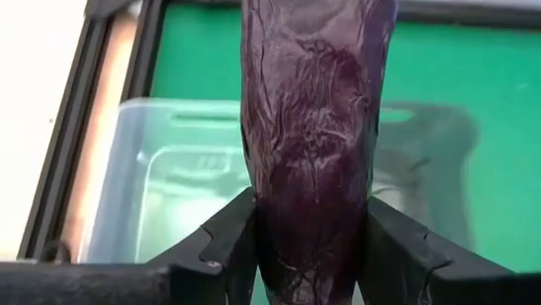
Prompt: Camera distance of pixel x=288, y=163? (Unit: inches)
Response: 3.1in.

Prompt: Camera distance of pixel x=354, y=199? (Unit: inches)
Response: 3.2in.

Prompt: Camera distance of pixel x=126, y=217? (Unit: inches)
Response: 10.7in.

